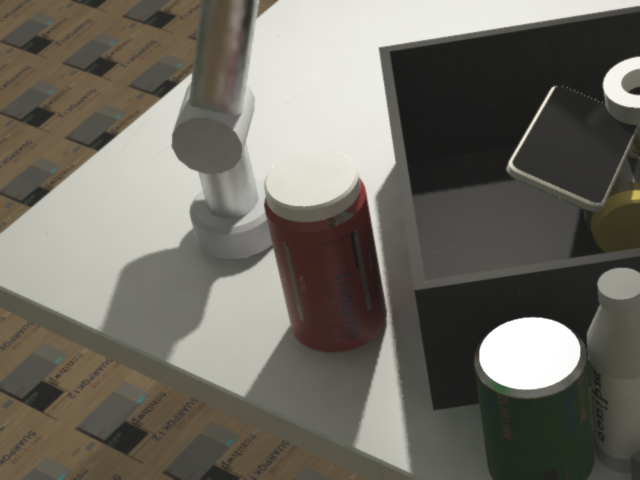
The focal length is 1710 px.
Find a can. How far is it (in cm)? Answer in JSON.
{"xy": [535, 401], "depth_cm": 110.6}
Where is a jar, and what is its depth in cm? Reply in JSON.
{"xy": [325, 250], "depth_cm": 124.1}
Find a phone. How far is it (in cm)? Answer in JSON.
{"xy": [573, 149], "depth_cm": 129.8}
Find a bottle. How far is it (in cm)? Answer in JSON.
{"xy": [616, 369], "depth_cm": 111.7}
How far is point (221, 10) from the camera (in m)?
1.268
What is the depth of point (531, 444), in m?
1.132
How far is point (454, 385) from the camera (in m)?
1.239
